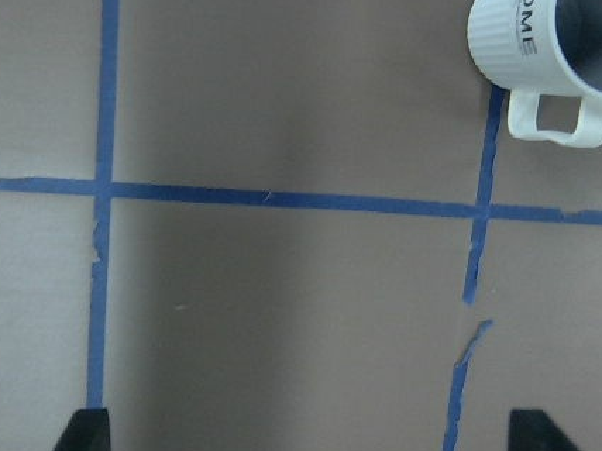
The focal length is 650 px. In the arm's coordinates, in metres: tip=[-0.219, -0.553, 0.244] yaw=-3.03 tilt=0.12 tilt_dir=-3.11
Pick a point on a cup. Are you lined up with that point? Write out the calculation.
Cup: pixel (592, 20)
Spot straight below the gripper: (229, 235)
Offset right in the picture ≈ 0.226 m
Offset up in the picture ≈ 0.128 m
Picture right, in the arm's axes = (cos(yaw), sin(yaw)) = (cos(-3.03), sin(-3.03)) = (-0.994, -0.111)
Picture up, in the arm's axes = (-sin(yaw), cos(yaw)) = (0.111, -0.994)
Move = offset right × picture right + offset up × picture up = 0.226 × (-0.994, -0.111) + 0.128 × (0.111, -0.994) = (-0.210, -0.152) m
New position = tip + move = (-0.219, -0.553) + (-0.210, -0.152) = (-0.429, -0.705) m
Distance to move = √((-0.210)² + (-0.152)²) = 0.259 m
Lined up (within 0.02 m)? 0.259 ≥ 0.02, so no
